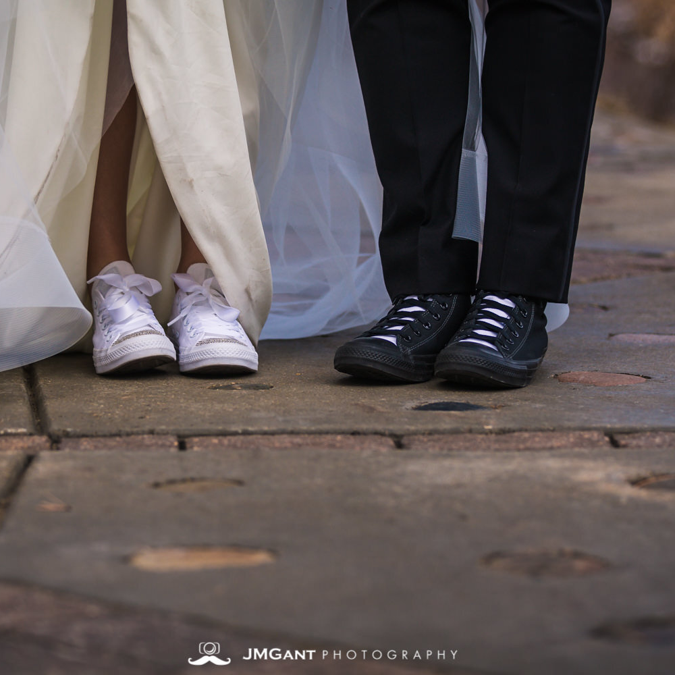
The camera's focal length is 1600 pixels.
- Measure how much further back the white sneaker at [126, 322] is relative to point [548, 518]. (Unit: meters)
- The white sneaker at [126, 322] is farther by 0.45 m.
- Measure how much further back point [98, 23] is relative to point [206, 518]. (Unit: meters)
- Point [98, 23] is farther by 0.48 m.
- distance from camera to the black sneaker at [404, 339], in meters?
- Depth: 1.79 m.
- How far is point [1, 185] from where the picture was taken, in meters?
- Its depth is about 1.73 m.
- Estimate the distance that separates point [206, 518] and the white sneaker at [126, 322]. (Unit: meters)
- Just about 0.50 m.
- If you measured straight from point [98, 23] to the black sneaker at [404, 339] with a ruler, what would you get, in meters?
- That's roughly 0.50 m.
